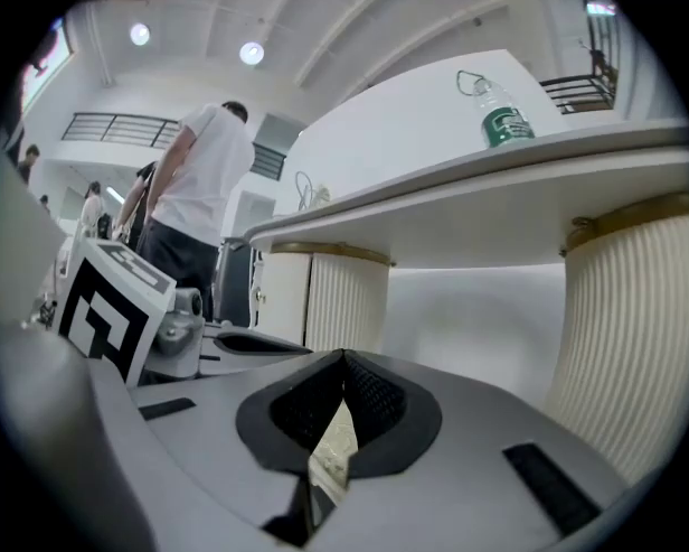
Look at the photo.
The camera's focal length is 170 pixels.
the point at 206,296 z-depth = 21 inches
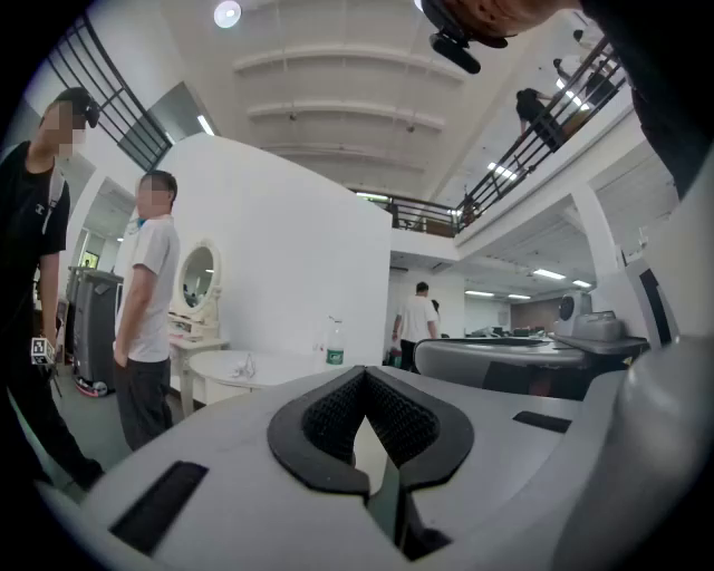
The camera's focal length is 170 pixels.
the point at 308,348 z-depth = 43 inches
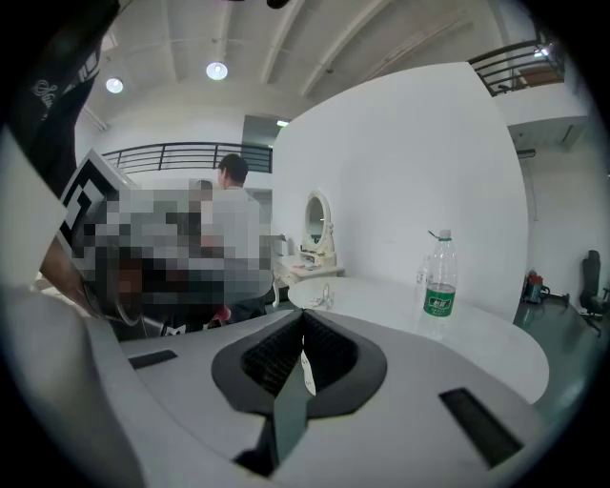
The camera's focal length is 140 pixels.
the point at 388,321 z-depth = 17 inches
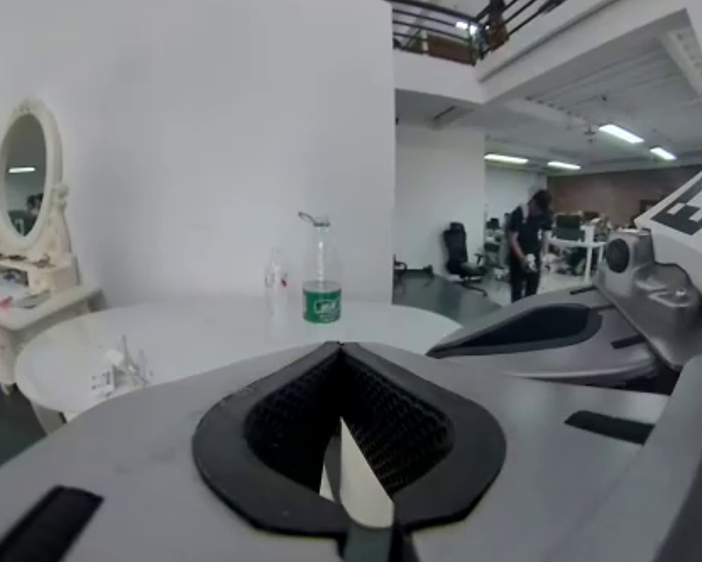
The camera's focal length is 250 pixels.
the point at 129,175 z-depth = 28 inches
